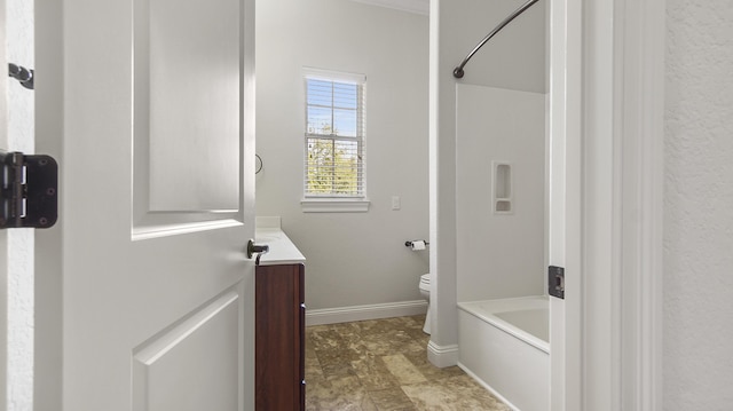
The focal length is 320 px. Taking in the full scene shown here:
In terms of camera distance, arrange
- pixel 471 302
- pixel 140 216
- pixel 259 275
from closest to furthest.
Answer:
1. pixel 140 216
2. pixel 259 275
3. pixel 471 302

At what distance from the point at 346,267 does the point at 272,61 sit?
1869mm

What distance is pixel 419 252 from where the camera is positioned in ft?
10.0

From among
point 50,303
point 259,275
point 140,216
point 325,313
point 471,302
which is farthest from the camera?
point 325,313

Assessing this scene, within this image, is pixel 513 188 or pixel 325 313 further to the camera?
pixel 325 313

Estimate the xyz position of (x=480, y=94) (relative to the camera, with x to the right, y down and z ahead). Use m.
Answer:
(0.78, -0.76, 2.16)

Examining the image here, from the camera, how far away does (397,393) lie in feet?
5.70

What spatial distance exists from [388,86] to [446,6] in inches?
38.3

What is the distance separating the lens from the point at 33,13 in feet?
1.10

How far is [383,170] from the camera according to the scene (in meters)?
2.95

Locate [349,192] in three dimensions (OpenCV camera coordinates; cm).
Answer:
(-15, -12, 291)

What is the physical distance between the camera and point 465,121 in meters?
2.12

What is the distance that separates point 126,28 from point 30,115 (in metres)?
0.18

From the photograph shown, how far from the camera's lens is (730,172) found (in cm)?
52

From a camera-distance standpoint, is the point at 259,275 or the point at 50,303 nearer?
the point at 50,303

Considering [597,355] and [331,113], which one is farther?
[331,113]

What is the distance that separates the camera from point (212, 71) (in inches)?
27.8

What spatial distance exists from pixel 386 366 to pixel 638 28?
6.66 feet

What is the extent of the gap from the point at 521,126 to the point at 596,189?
1940 mm

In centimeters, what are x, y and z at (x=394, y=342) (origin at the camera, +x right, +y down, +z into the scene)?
(21, 104, 240)

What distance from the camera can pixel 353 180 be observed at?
2934 mm

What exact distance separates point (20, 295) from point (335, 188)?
8.40 ft

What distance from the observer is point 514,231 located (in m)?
2.28
